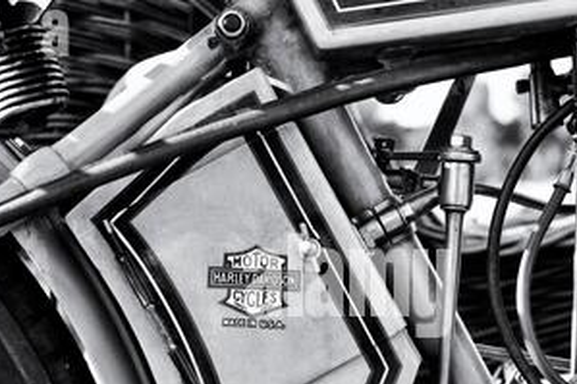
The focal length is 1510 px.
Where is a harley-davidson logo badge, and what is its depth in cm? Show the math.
Location: (255, 280)
Endpoints: (209, 276), (300, 284)
Size in pixels = √((300 − 209)² + (284 − 276)²) = 91 px
Real size ≈ 6.0 cm
Depth = focal length × real size ÷ size in pixels = 1510 × 6.0 ÷ 91 = 99.6 cm
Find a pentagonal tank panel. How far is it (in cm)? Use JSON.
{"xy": [253, 296], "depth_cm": 98.8}
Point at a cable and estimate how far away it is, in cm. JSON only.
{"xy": [506, 329], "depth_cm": 101.0}
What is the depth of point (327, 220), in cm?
99.2
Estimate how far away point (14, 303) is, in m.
1.008
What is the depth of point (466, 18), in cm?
97.2
